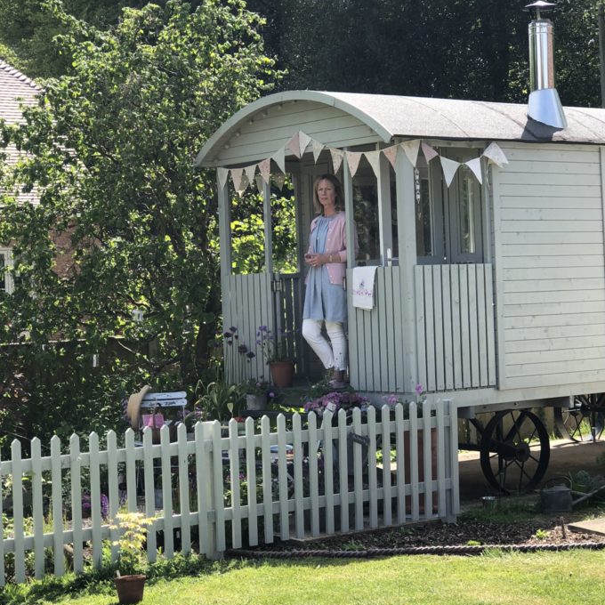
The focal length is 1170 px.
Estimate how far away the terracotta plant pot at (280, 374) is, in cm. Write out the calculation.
Edges: (281, 359), (281, 388)
Actual span ≈ 30.1 cm
Span in the image = 388 - 359 = 29 px
Depth = focal length · actual span / span in the image = 1170 · 30.1 / 29 = 1214.4 cm
